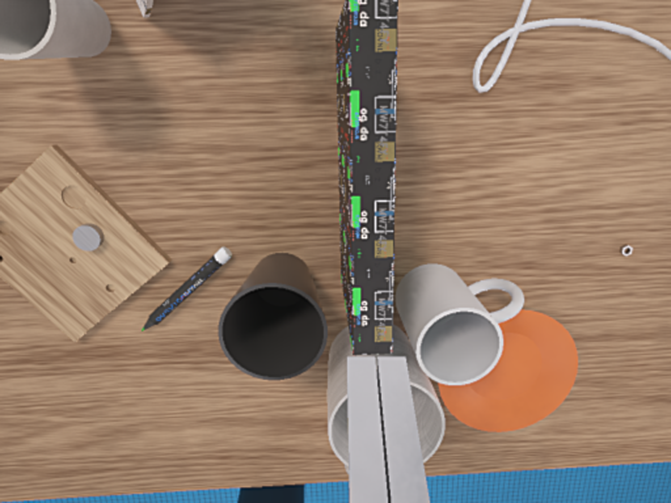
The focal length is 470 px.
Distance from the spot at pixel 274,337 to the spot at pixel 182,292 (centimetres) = 10.4
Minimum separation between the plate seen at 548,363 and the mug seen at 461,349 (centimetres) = 0.9
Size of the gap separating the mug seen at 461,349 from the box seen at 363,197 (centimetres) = 3.2
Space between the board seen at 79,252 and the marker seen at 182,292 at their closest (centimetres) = 2.4
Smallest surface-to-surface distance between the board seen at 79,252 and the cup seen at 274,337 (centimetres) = 7.7
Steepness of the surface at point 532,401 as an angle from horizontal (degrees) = 23
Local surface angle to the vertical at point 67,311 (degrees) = 90
